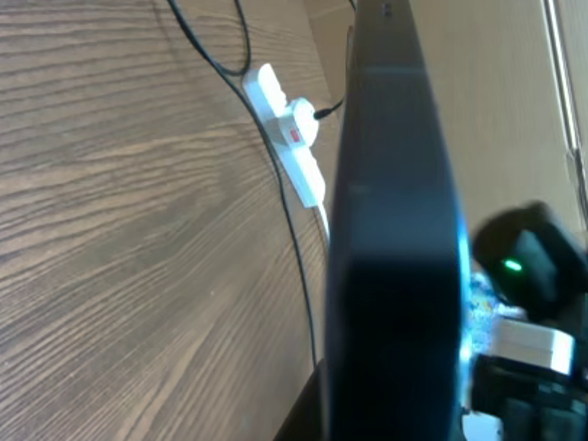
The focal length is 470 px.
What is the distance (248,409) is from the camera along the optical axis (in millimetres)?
447

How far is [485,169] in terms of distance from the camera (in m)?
0.91

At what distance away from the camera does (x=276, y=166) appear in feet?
2.01

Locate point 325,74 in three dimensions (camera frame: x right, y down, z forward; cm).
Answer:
(6.8, -29.8, 96.0)

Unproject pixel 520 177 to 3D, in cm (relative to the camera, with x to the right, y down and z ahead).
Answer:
(45.3, -8.5, 89.2)

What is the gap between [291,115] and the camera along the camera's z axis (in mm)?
591

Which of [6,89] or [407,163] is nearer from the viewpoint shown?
[407,163]

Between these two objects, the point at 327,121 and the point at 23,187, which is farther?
the point at 327,121

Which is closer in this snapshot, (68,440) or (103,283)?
(68,440)

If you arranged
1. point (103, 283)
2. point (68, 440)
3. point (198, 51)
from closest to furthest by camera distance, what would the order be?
point (68, 440) → point (103, 283) → point (198, 51)

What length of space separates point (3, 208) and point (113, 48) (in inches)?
6.67

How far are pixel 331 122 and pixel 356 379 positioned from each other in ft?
2.94

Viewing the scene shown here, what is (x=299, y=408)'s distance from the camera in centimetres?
7.1

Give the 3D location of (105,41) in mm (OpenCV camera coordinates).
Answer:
(-142, -137, 377)

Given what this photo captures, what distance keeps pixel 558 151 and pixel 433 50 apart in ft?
1.02

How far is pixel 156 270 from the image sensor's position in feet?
1.23

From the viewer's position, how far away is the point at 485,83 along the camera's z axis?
2.819ft

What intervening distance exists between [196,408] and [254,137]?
32.0cm

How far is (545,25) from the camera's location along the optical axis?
0.80 meters

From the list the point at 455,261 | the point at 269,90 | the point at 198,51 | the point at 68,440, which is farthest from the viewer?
the point at 269,90

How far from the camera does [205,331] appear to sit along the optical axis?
414 mm

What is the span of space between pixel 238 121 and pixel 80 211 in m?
0.27

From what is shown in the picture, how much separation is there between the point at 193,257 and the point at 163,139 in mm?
104
